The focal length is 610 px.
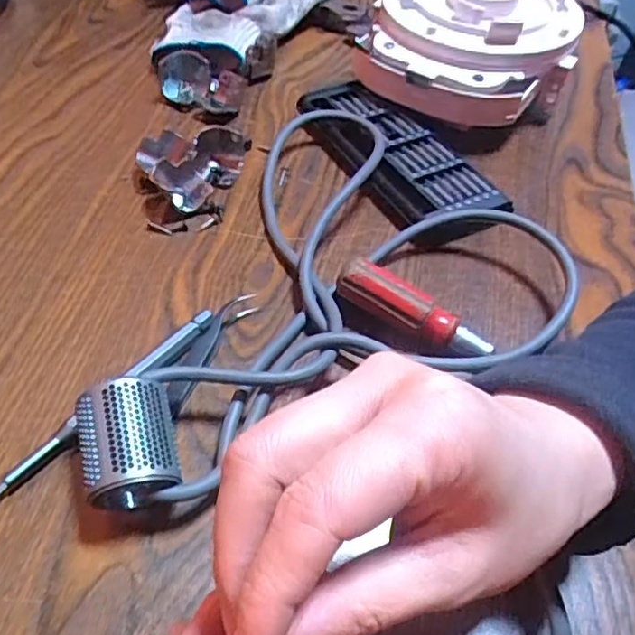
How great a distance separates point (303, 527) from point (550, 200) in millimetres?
343

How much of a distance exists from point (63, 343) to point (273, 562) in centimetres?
21.3

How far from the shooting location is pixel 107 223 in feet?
1.19

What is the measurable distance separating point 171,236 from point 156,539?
0.605ft

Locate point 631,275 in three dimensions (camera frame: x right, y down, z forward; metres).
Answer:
(0.179, -0.023, 0.369)

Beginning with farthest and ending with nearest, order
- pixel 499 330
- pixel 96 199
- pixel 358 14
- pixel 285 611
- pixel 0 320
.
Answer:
pixel 358 14
pixel 96 199
pixel 499 330
pixel 0 320
pixel 285 611

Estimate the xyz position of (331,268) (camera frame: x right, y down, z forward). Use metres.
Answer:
(0.007, -0.028, 0.355)

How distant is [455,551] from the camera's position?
0.15m

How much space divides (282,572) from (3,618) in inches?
6.00

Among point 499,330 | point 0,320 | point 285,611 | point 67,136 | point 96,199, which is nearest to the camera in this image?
point 285,611

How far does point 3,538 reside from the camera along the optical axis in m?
0.23

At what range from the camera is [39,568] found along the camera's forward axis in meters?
0.23

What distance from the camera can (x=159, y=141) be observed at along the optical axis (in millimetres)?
385

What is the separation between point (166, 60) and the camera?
438 mm

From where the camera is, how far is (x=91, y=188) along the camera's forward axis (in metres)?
0.38

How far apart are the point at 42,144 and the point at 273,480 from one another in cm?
35.5

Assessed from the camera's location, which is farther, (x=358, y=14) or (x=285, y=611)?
(x=358, y=14)

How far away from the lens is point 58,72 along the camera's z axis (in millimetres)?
464

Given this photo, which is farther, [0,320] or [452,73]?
[452,73]

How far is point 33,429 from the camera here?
0.27 metres

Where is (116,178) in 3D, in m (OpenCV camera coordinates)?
(-0.131, -0.090, 0.389)

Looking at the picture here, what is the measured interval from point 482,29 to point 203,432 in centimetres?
33.0
